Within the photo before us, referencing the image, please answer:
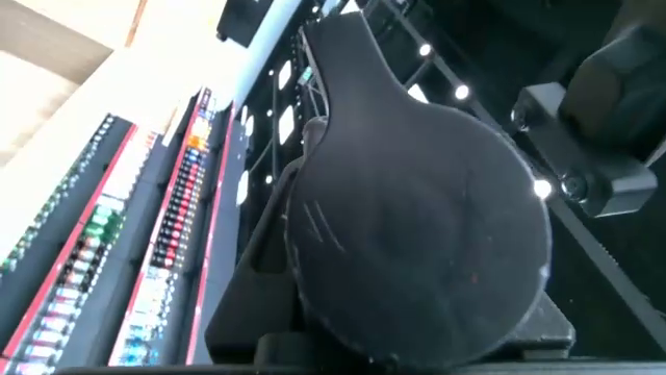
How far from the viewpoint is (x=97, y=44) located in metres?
0.837

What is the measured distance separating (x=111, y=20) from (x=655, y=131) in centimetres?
102.9

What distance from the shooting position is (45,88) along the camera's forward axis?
0.815m

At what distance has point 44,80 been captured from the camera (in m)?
0.830

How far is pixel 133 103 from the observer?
0.979m

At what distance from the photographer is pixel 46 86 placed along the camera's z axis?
81.9 centimetres

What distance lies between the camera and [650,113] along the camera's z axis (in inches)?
6.84

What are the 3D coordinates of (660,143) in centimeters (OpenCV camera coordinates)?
(17.5, -2.3, 17.7)

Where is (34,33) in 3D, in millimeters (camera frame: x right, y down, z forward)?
(-699, -360, 799)

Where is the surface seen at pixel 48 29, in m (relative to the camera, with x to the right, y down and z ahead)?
(-0.667, -0.370, 0.798)

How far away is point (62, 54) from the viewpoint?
83.7 cm

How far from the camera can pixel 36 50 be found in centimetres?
82.1

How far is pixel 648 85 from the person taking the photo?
16.6cm
